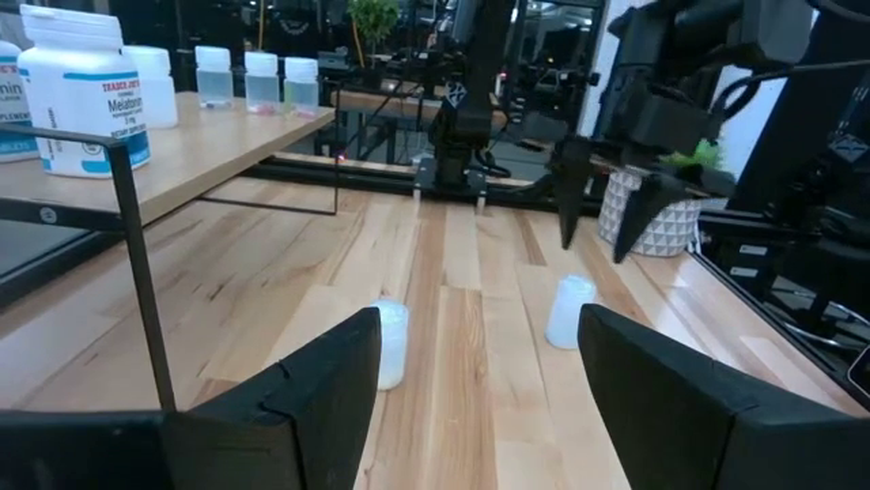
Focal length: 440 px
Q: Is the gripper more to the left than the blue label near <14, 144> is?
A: No
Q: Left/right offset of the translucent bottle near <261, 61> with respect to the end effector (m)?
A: 0.187 m left
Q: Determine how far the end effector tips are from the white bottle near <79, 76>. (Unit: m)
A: Roughly 0.251 m
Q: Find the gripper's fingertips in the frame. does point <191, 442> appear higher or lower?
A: Lower
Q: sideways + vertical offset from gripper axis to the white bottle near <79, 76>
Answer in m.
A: 0.196 m left, 0.062 m up
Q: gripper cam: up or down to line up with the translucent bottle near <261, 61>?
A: Up
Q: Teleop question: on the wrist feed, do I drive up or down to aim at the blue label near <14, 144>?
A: Up
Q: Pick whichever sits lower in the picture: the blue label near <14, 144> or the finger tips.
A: The finger tips
